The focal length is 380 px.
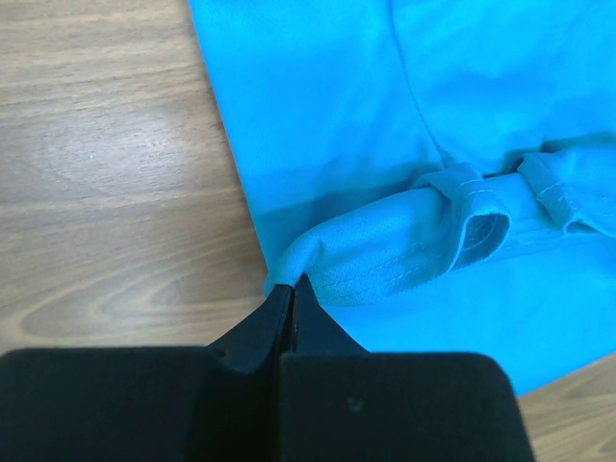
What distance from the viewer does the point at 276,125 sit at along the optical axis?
0.543 feet

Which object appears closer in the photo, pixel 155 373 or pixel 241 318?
pixel 155 373

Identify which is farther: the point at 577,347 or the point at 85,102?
the point at 577,347

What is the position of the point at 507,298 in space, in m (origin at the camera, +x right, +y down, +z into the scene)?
(0.116, 0.037, 0.221)

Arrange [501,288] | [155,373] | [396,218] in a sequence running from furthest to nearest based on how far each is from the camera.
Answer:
1. [501,288]
2. [396,218]
3. [155,373]

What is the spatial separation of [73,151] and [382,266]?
0.450 ft

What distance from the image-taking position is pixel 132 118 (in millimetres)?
158

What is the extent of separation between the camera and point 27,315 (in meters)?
0.169

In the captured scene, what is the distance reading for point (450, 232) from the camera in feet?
0.489

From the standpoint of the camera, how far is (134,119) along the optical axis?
0.158m

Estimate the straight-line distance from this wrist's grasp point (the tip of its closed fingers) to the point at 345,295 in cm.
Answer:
2.2

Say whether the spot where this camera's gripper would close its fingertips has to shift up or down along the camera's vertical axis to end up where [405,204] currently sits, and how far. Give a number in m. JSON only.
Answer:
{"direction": "up", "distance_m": 0.031}

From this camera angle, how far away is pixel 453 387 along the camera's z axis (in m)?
0.031

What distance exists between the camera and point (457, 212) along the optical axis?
0.471 feet

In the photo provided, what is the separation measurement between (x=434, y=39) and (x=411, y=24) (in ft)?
0.045

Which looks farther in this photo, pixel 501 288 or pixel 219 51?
pixel 501 288

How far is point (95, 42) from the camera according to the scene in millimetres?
148

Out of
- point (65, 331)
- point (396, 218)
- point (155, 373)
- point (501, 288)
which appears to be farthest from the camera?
point (501, 288)

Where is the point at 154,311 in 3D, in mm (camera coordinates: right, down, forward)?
(-76, 37, 183)

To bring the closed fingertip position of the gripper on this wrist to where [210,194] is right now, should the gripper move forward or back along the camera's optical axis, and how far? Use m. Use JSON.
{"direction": "forward", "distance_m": 0.025}

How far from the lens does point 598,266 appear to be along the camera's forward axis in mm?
227

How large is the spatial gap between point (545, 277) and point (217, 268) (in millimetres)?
190

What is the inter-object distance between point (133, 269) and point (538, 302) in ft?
0.745

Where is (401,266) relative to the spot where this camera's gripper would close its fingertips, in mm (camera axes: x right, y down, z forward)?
(44, -6, 6)

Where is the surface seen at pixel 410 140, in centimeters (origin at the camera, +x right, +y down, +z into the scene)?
(4.7, -4.5, 17.7)

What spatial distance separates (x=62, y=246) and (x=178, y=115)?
0.077 meters

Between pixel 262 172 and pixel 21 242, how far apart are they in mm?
108
